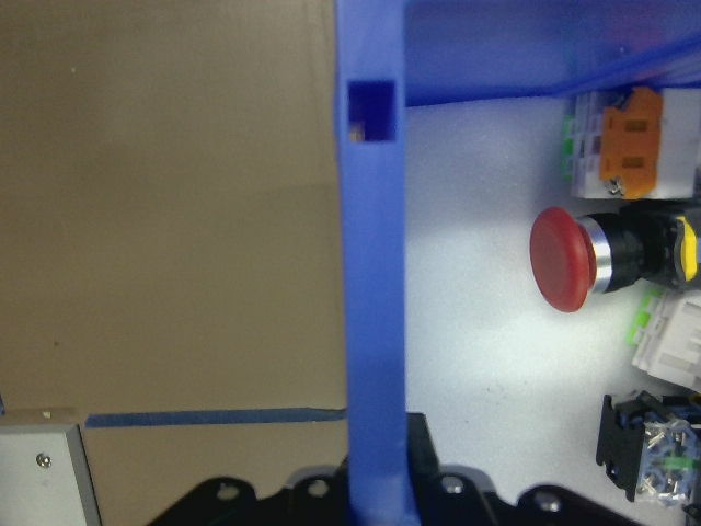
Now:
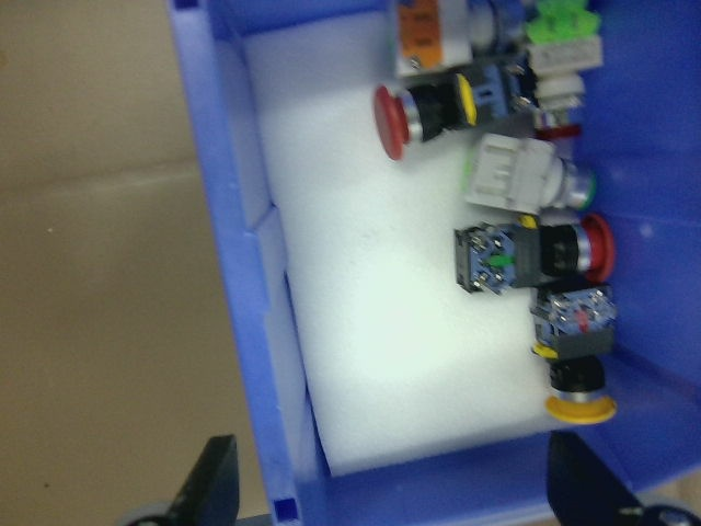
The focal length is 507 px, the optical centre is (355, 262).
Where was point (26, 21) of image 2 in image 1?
out of view
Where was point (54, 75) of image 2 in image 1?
out of view
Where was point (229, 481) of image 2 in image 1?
on the gripper
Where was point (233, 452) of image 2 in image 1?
on the gripper
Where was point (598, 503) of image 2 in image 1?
on the gripper
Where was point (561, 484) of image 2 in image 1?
on the gripper
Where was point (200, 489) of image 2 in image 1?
on the gripper
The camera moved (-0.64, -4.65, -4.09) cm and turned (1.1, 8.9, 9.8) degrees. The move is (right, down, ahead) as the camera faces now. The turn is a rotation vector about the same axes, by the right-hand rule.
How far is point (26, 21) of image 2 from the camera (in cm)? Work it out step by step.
In image 1: out of view, so can't triangulate
Depth by eye ≈ 27.5 cm
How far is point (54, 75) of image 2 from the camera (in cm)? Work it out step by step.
In image 1: out of view, so can't triangulate
Depth by eye ≈ 28.2 cm
